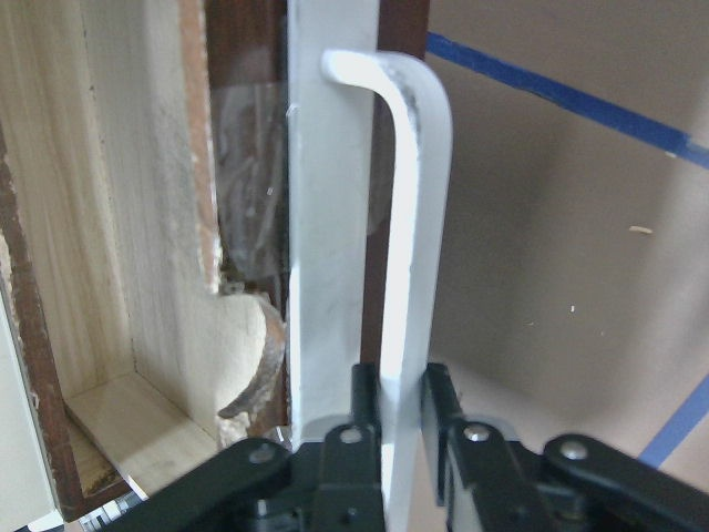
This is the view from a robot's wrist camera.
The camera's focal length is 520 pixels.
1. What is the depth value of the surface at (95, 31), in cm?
26.8 cm
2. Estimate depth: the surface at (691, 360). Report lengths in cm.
23.4 cm
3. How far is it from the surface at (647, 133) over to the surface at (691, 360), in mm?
104 mm
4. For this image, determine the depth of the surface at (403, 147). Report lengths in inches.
4.6 in
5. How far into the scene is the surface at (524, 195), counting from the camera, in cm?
26.9 cm
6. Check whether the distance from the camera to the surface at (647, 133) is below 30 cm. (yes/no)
yes
